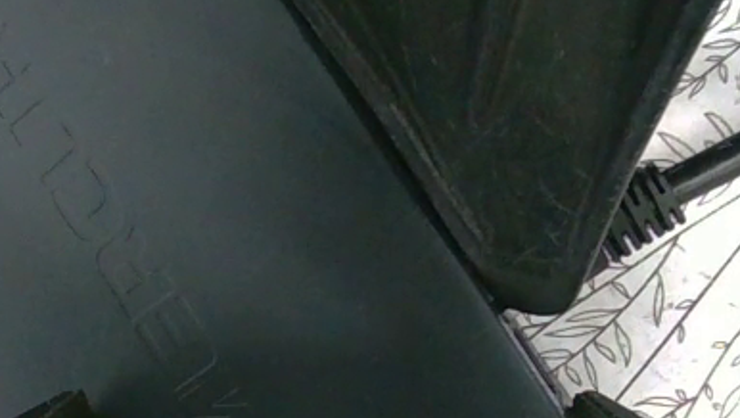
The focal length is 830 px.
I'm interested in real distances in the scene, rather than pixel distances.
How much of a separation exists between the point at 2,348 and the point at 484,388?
0.091m

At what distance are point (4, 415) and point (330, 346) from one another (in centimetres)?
6.7

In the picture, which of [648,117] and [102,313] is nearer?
[648,117]

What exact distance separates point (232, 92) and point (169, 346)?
1.79 inches

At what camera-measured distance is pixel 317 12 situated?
0.112 meters

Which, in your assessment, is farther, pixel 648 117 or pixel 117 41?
pixel 117 41

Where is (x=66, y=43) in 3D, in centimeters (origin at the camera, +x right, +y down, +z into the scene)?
(-5.4, -2.9, 14.8)

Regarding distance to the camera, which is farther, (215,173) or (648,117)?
(215,173)

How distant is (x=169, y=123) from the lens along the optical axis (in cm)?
14.4

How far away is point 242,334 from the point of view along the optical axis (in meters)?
0.140

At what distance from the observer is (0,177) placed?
0.151 meters

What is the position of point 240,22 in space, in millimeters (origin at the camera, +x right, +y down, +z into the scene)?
(-22, -31, 141)

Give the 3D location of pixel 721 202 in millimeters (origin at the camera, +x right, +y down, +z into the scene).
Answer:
(62, -1, 147)

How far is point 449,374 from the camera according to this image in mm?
132

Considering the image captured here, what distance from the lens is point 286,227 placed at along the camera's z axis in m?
0.139

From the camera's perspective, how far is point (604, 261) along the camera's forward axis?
0.138 m

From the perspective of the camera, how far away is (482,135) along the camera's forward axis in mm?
119

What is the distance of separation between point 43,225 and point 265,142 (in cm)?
4.5

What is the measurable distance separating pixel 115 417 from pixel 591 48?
101 mm

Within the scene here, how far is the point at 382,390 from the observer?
0.441 ft

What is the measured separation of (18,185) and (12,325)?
26mm
